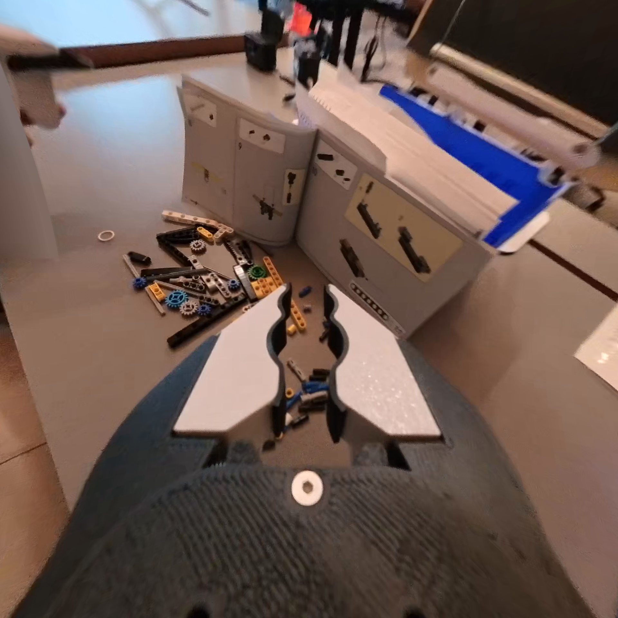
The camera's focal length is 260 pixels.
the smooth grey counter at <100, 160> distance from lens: 0.38 metres
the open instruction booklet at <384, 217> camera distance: 0.23 metres
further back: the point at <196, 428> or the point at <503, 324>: the point at <503, 324>
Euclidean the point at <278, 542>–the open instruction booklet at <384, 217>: 0.23 metres
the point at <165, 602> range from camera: 0.04 metres
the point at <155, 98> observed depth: 0.49 metres
